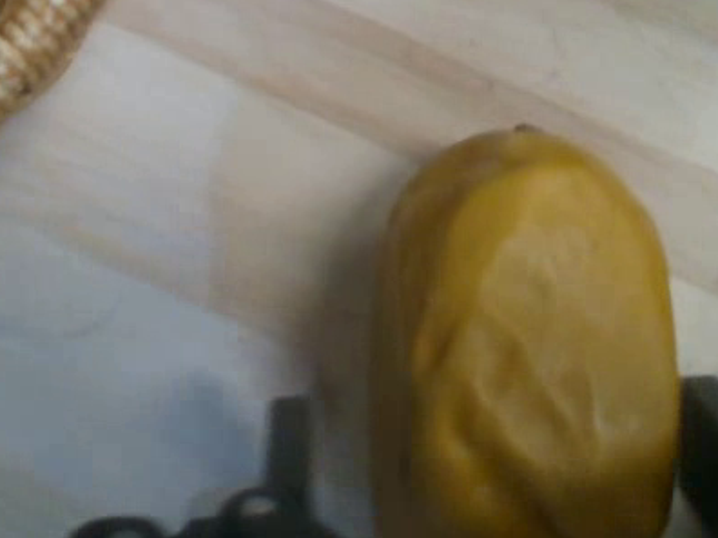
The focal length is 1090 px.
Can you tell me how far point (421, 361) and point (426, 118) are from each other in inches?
2.89

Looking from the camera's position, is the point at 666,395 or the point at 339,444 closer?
the point at 666,395

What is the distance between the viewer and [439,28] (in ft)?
0.788

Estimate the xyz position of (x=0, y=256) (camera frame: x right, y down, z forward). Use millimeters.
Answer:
(-78, -3, 235)

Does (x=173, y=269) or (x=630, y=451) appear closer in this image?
(x=630, y=451)

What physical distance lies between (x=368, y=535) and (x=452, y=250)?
0.258ft

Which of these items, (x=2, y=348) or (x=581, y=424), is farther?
(x=2, y=348)

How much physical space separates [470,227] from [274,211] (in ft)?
0.208

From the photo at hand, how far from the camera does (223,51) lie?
239mm

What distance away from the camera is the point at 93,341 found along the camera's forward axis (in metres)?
0.235

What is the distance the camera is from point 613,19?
9.49 inches

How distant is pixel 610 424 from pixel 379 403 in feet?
0.138

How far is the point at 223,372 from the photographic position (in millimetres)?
236

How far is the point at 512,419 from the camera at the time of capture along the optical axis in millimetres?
181

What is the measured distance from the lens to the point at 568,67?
241 millimetres

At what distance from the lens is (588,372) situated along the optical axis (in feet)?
0.602

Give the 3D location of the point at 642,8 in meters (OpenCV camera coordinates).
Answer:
(0.061, -0.057, 0.241)

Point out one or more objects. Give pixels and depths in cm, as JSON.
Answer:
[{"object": "mango", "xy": [526, 365], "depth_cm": 18.2}]
